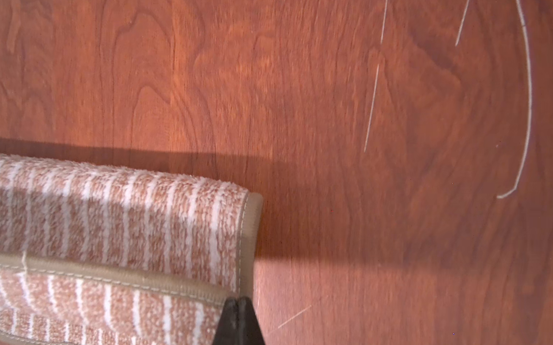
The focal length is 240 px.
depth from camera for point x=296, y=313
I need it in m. ~0.148m
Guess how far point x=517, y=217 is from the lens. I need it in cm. ~14.9cm
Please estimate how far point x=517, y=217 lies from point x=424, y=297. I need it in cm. ~6.3cm
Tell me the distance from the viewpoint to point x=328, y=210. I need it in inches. ~5.8in
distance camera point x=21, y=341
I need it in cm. ~14.1cm
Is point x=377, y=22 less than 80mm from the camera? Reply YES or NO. NO
